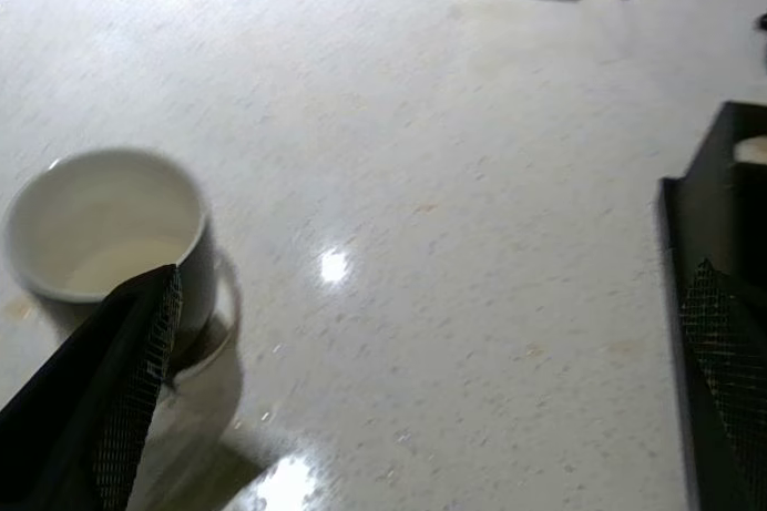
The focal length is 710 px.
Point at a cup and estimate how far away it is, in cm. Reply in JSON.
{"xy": [106, 216], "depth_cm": 36.0}
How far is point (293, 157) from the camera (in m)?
0.470
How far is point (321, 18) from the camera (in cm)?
55.3
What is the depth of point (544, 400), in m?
0.377
